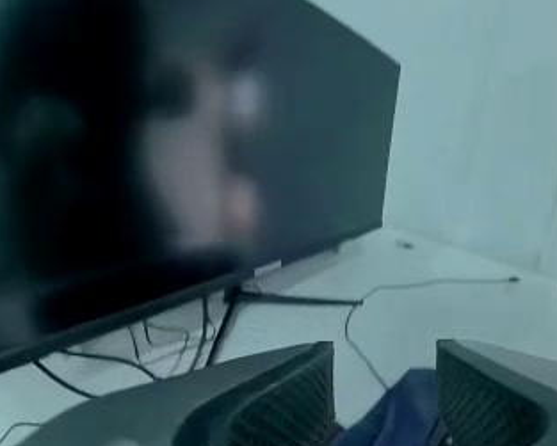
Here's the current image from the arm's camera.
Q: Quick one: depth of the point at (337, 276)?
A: approximately 55.8 centimetres
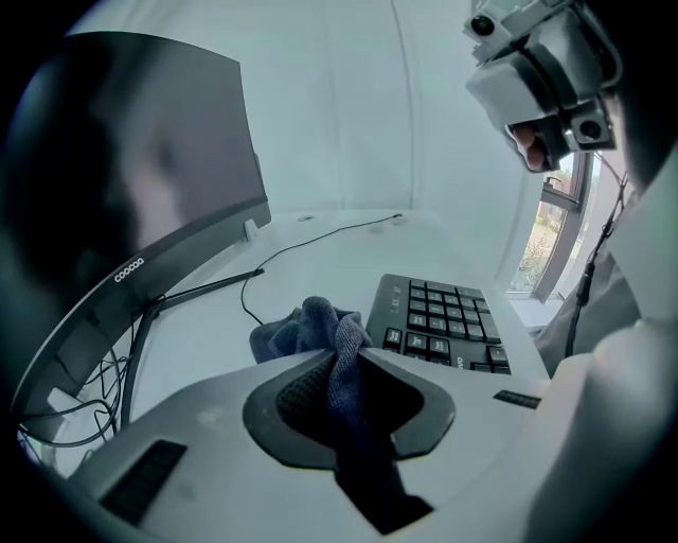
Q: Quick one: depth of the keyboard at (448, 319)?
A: approximately 14.2 centimetres
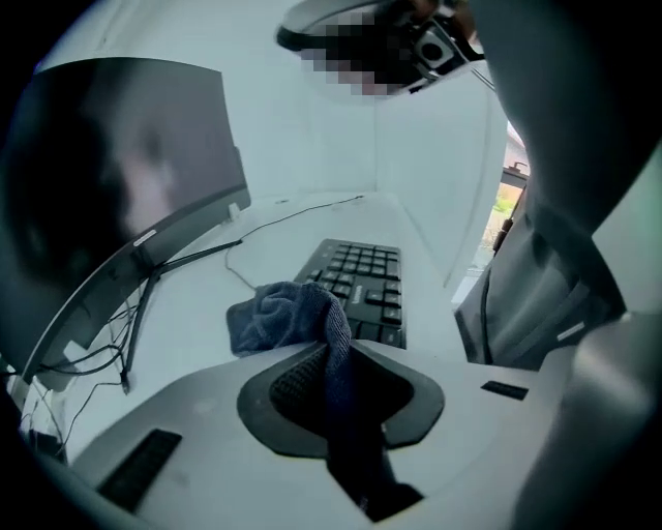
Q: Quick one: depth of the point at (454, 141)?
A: approximately 44.0 centimetres
